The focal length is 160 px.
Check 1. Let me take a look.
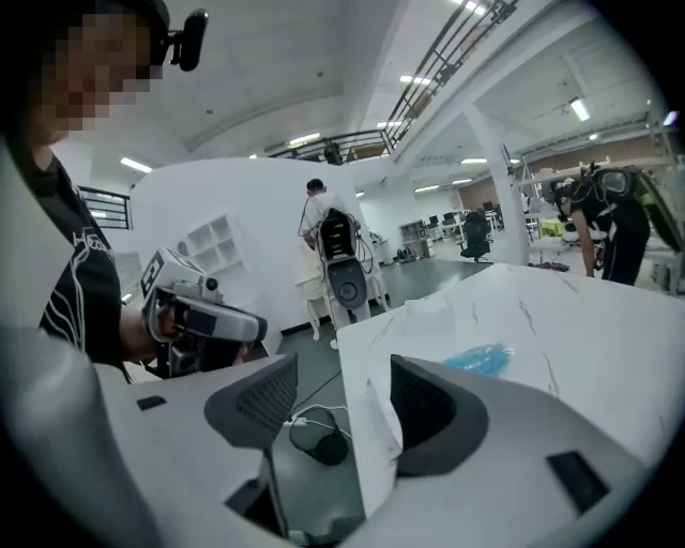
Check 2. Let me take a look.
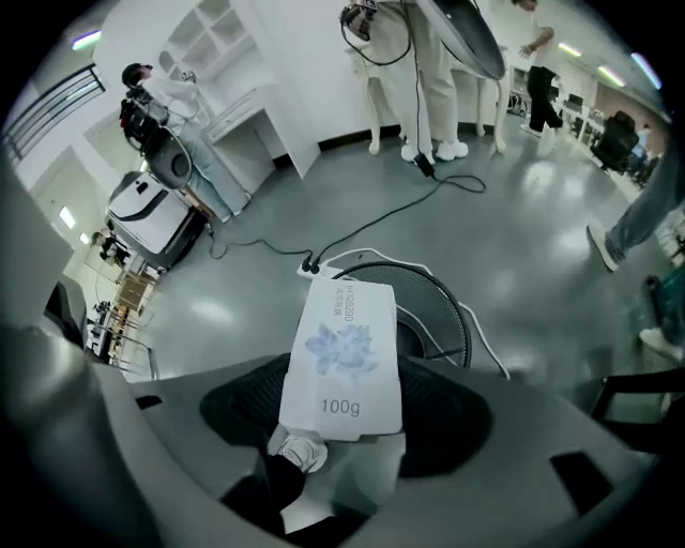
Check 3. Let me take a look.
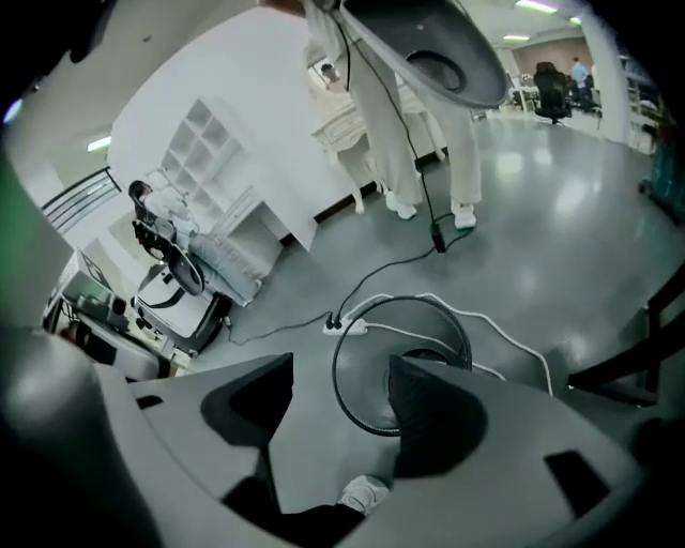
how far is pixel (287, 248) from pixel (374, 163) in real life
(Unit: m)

1.31

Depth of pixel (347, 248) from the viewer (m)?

1.08

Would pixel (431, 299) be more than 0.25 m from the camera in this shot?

yes

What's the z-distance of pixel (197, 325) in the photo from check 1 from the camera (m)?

0.12

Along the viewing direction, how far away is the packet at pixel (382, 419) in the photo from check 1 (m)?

0.18

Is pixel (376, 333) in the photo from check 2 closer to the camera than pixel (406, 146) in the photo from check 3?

yes

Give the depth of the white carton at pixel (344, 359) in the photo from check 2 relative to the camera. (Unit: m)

0.09

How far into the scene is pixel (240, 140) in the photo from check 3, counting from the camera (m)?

1.05

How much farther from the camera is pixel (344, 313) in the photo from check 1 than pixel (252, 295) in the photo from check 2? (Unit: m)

0.89

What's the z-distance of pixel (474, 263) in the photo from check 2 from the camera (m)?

0.44

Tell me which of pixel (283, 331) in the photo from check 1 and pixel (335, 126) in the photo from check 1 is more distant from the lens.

pixel (335, 126) in the photo from check 1

